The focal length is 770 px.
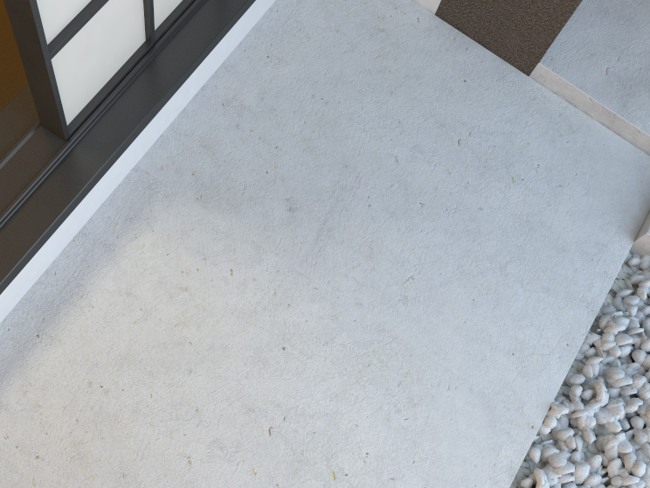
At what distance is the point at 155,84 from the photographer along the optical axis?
181cm

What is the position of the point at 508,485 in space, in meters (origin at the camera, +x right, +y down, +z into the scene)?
(0.42, 0.55, 1.71)

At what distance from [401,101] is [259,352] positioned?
0.79 m

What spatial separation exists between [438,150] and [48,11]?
3.33ft

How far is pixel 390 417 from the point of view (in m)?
1.73

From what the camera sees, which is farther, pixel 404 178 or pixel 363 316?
pixel 404 178

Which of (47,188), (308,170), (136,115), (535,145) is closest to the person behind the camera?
(47,188)

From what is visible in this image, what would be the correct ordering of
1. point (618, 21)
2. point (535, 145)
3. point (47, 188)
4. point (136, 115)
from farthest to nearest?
1. point (618, 21)
2. point (535, 145)
3. point (136, 115)
4. point (47, 188)

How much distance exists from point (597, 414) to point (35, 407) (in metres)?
1.30

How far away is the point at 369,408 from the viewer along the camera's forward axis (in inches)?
68.1

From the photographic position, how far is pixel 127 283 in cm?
175

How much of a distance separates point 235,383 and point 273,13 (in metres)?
1.00

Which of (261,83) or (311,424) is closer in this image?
(311,424)

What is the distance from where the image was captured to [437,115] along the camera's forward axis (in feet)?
6.84

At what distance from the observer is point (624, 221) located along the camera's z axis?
206cm

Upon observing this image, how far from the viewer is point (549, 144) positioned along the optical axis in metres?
2.11

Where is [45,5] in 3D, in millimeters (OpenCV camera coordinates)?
(-477, -403, 1387)

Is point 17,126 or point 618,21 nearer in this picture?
point 17,126

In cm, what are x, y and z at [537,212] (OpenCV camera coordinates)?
(55, -8, 202)

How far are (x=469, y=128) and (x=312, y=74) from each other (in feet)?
1.43

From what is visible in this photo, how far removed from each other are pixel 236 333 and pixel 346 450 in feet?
1.19

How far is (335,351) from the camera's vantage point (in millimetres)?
1771

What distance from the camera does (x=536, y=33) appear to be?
6.80 feet
